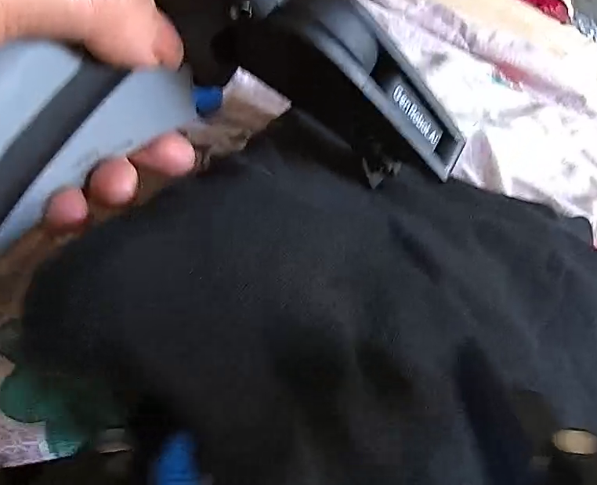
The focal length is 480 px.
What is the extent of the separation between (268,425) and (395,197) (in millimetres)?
104

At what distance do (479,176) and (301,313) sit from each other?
7.52 inches

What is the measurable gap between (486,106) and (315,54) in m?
0.303

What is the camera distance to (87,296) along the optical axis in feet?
0.351

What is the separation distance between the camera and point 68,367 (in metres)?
0.102

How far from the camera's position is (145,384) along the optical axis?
0.102 metres

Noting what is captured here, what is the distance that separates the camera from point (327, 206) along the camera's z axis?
15.6 cm

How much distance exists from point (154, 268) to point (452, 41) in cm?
43.2

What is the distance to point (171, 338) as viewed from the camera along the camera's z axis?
109mm

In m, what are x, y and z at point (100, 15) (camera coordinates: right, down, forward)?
(-0.046, -0.050, 0.093)

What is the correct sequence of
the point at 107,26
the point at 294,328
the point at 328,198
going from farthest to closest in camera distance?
the point at 328,198
the point at 294,328
the point at 107,26

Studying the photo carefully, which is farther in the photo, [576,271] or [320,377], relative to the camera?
[576,271]

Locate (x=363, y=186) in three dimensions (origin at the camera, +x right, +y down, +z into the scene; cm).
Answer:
(2.3, -2.0, 17.2)

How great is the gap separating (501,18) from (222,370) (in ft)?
3.151

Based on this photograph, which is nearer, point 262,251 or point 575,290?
point 262,251

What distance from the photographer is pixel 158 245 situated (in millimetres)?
122

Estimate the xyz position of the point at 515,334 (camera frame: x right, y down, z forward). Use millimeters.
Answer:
(72, 32, 147)

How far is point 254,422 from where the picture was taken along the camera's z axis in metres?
0.102

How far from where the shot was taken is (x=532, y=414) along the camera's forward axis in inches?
3.35

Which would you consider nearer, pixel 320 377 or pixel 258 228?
pixel 320 377

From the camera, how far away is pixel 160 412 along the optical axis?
0.102 m

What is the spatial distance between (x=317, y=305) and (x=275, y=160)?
5.9cm

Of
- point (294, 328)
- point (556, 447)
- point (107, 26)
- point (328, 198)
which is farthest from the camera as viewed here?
point (328, 198)
